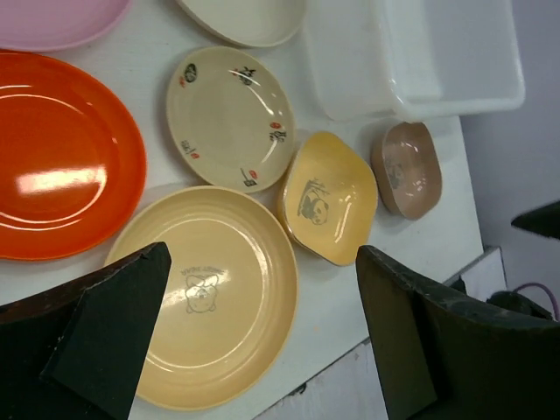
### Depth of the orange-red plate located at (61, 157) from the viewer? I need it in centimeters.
Approximately 26.4 cm.

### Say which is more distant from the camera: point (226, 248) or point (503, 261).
Point (503, 261).

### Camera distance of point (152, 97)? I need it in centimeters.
Approximately 31.6 cm.

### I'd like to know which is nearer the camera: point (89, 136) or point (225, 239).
Point (89, 136).

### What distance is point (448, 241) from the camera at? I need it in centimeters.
Approximately 63.8 cm.

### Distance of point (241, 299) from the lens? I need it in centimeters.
Approximately 35.6 cm.

